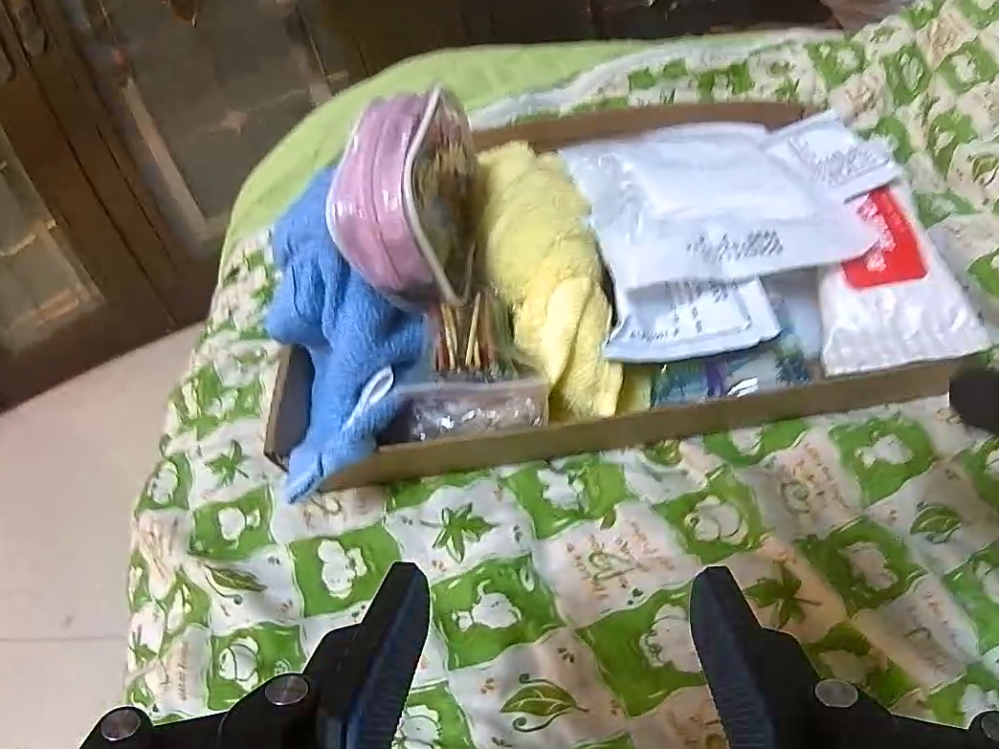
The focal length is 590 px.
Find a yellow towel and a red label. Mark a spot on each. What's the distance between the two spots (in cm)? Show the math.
Yellow towel: at (546, 262), depth: about 21.8 cm
Red label: at (890, 253), depth: about 21.3 cm
Difference in the image plane: about 14.6 cm
Depth difference = 21.8 - 21.3 = 0.5 cm
Total distance = sqrt(difference in the image plane^2 + depth difference^2) = sqrt(14.6^2 + 0.5^2) = 14.6 cm
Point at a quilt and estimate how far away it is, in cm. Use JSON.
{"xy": [660, 721], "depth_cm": 17.3}
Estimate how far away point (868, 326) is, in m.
0.219
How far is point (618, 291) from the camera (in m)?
0.220
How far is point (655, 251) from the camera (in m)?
0.216
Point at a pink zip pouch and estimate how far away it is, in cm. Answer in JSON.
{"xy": [398, 195], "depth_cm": 18.1}
